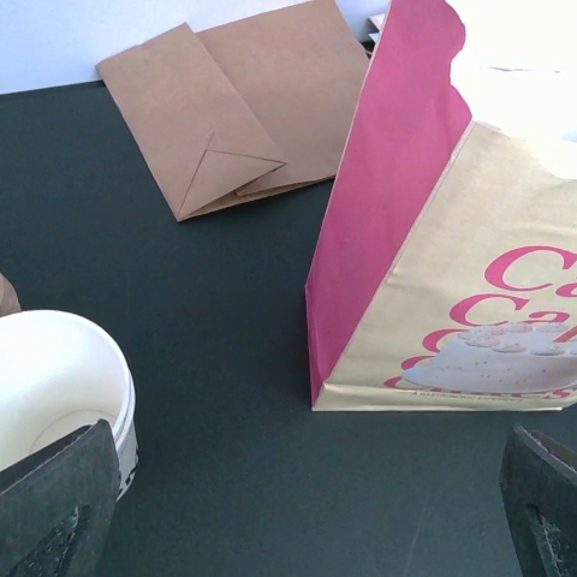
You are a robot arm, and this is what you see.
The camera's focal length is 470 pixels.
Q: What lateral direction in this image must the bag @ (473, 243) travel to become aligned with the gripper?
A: Left.
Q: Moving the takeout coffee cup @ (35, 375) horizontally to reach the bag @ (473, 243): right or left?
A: Right.
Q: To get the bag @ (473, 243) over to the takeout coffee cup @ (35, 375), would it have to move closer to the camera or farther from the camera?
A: Farther.
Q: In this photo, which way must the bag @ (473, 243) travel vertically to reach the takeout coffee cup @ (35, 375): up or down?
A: Down.
